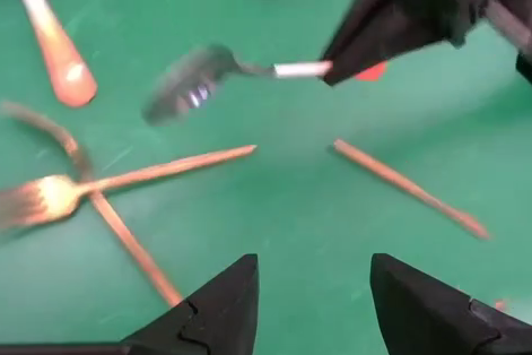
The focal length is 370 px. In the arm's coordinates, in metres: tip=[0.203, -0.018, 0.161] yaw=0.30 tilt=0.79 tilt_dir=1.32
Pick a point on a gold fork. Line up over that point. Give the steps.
Gold fork: pixel (34, 204)
Going straight down, the gripper lands at: (185, 299)
Offset right in the picture ≈ -0.099 m
Offset up in the picture ≈ 0.054 m
Picture right, in the arm's axes = (cos(yaw), sin(yaw)) = (cos(0.30), sin(0.30)) = (0.955, 0.296)
Picture up, in the arm's axes = (-sin(yaw), cos(yaw)) = (-0.296, 0.955)
Move = offset right × picture right + offset up × picture up = -0.099 × (0.955, 0.296) + 0.054 × (-0.296, 0.955) = (-0.111, 0.022) m
Goal = tip + move = (0.203, -0.018) + (-0.111, 0.022) = (0.092, 0.004) m
Distance to move = √((-0.111)² + 0.022²) = 0.113 m
Lined up already (within 0.02 m)? 0.113 ≥ 0.02, so no
